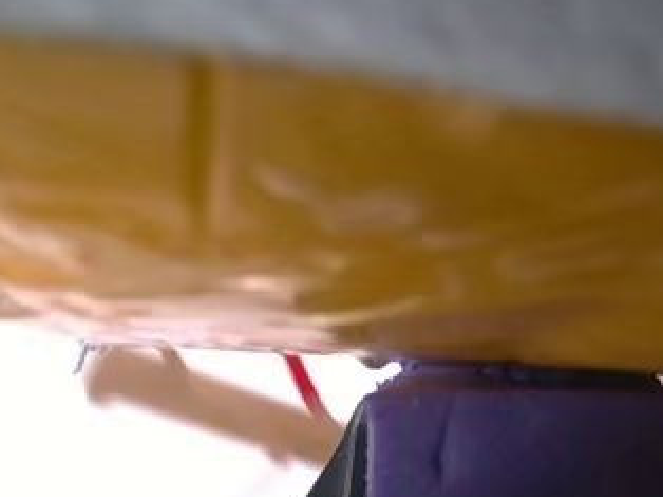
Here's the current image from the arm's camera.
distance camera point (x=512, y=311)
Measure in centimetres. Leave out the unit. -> 5.7
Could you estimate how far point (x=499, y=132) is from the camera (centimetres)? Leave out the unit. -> 4.0
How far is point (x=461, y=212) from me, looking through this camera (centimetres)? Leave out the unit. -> 4.8
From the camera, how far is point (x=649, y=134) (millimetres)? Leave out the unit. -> 38
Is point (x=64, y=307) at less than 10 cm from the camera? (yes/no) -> yes
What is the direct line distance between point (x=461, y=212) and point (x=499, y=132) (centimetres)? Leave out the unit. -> 0.8
